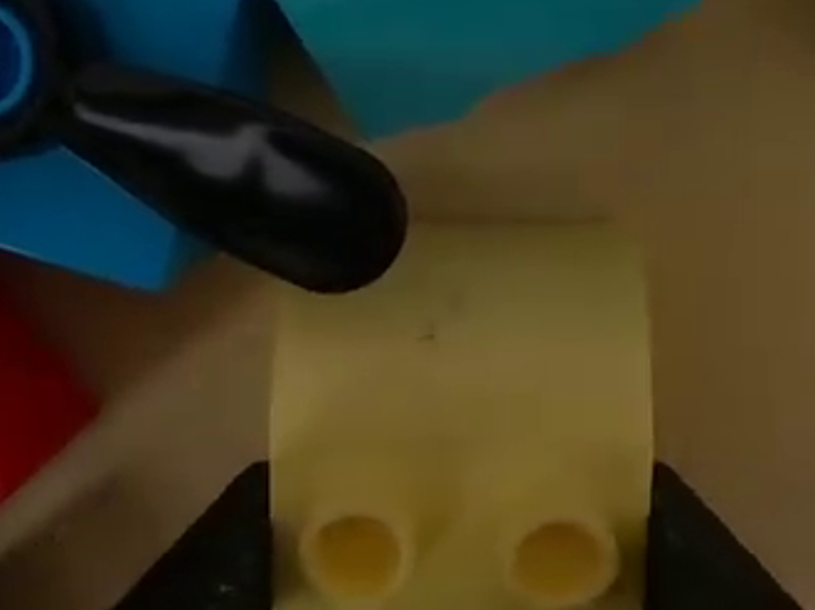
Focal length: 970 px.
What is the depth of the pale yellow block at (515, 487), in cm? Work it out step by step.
Physical size ~ 3.0 cm
Opposite edges: (274, 487), (648, 487)
Size in the image = 648 - 274 = 374 px
Depth = focal length * physical size / size in the image = 970 * 3.0 / 374 = 7.8 cm
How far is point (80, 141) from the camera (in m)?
0.073
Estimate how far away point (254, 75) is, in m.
0.088
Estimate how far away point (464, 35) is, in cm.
7.8
